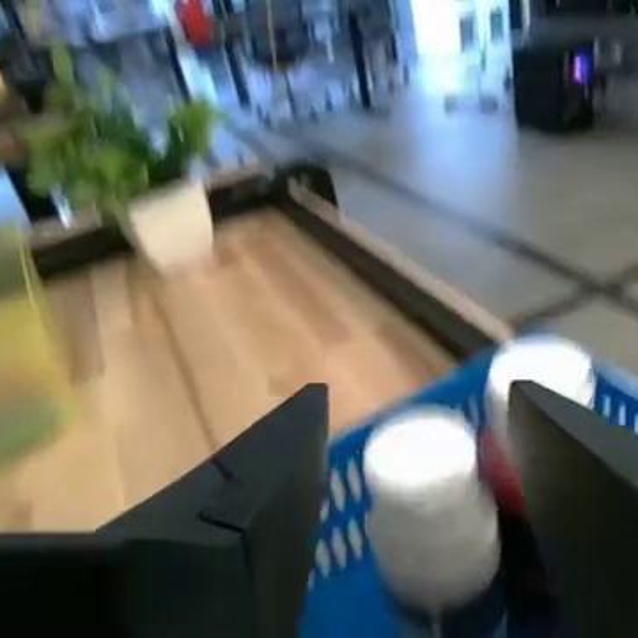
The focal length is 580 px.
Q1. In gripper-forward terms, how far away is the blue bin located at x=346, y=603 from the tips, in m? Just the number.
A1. 0.067

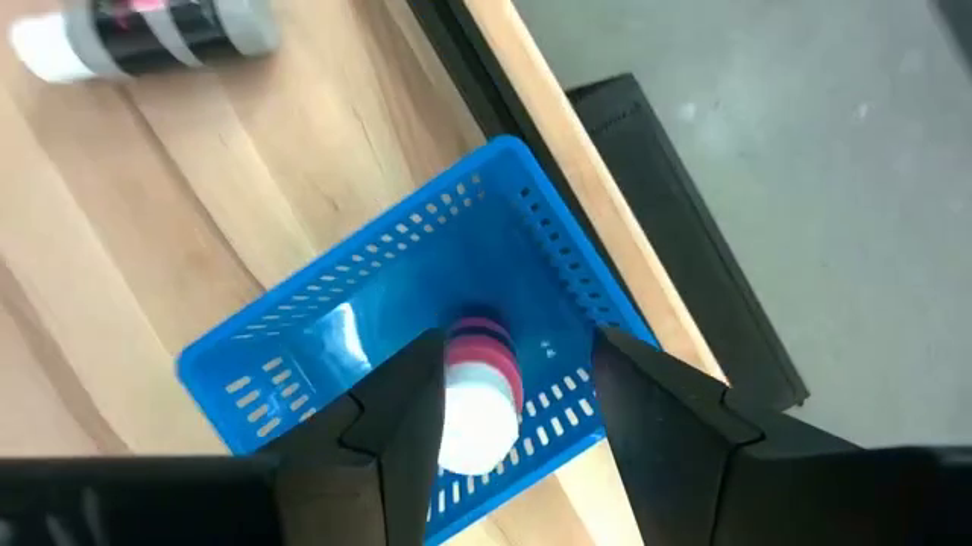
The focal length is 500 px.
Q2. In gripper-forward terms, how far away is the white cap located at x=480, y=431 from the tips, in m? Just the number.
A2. 0.016

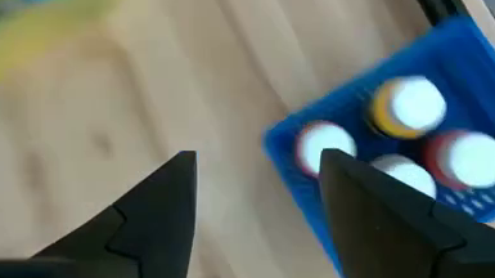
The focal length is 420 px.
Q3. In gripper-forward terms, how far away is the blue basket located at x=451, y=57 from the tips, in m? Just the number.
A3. 0.189

